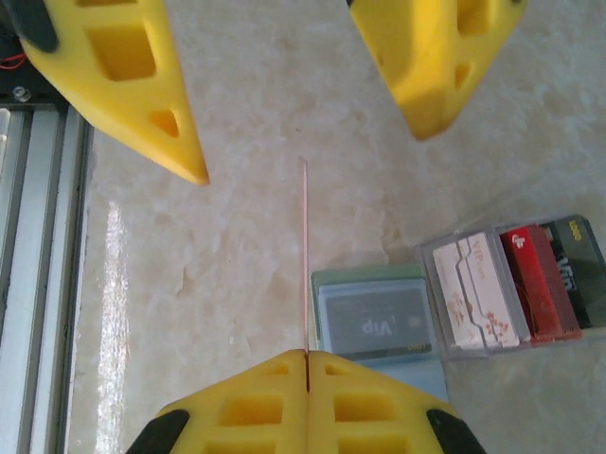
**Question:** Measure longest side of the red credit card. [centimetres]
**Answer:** 8.7cm.

